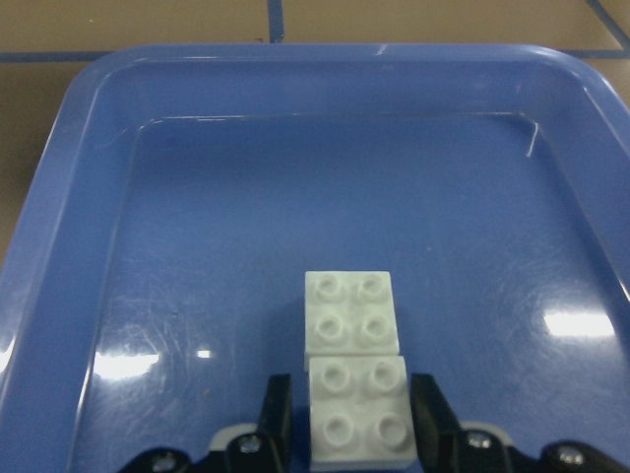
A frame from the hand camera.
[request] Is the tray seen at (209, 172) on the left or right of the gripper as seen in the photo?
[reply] Left.
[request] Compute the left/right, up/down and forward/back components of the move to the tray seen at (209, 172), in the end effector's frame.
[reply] 6.5 cm left, 8.1 cm up, 7.3 cm forward.
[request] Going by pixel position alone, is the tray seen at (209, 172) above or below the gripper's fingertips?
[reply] Above.
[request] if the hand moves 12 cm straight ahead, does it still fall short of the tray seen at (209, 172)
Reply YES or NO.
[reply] NO.
